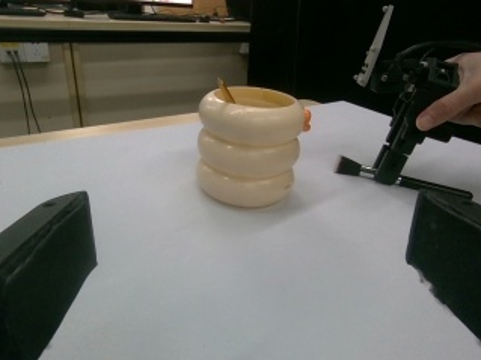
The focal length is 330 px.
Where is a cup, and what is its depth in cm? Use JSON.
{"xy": [248, 148], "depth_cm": 29.0}
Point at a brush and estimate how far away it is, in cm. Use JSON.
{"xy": [350, 164], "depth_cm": 39.9}
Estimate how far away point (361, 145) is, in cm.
49.1
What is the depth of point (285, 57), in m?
1.509
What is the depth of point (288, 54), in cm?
150.6
